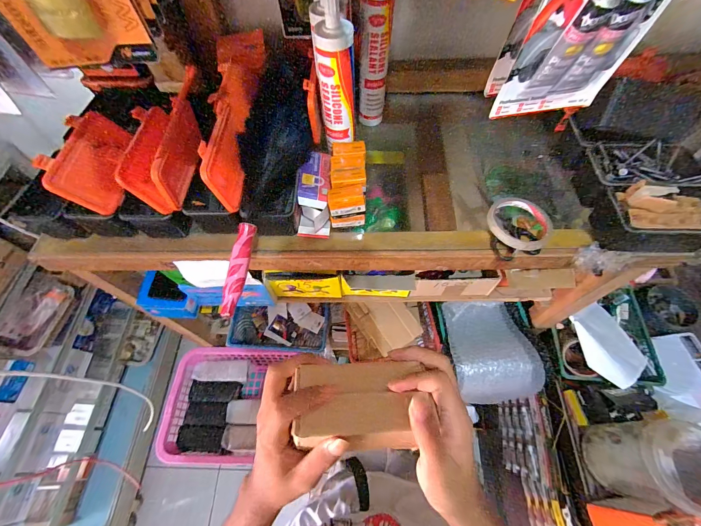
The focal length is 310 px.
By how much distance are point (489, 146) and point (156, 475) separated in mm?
2087

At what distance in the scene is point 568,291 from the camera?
654 millimetres

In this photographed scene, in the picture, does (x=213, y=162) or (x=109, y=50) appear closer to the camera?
(x=109, y=50)

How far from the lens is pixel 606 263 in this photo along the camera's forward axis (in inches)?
17.80

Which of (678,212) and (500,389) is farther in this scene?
(500,389)

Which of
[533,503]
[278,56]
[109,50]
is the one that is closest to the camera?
[109,50]

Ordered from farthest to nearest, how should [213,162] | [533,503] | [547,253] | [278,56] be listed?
[533,503], [278,56], [547,253], [213,162]

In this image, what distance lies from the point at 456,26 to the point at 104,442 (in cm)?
176.4

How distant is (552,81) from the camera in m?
0.253

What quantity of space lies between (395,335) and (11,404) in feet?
3.575

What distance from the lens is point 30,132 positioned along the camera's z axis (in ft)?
2.809

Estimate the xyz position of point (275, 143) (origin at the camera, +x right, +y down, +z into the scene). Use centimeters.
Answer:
(-11.8, -18.7, 48.3)

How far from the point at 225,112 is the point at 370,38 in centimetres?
25.1

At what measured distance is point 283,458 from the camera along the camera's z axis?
10.68 inches

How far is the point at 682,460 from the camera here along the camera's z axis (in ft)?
2.060

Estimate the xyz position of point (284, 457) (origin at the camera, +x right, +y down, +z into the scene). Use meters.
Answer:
(-0.058, 0.171, 0.272)

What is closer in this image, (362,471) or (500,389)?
(362,471)

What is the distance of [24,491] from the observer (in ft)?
2.957

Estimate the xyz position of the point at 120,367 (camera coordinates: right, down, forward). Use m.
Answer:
(-0.957, 0.433, 1.286)

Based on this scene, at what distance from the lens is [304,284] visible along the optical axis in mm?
652

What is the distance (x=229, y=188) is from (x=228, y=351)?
797mm

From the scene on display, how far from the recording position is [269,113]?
0.505m

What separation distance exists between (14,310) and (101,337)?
334 mm
